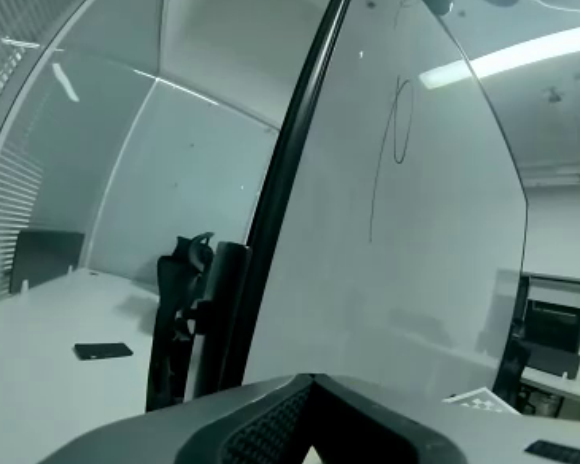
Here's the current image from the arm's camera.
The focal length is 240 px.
From the camera's point of view, is the board seen at 418,262 or the spot at pixel 332,280 farther away? -> board seen at 418,262
Who's farther from the camera here, the spot at pixel 320,224 or the spot at pixel 369,313? -> spot at pixel 369,313
how far away is the spot at pixel 132,99 from the board seen at 418,262
[centimeters] Leave out the unit. -> 232.2
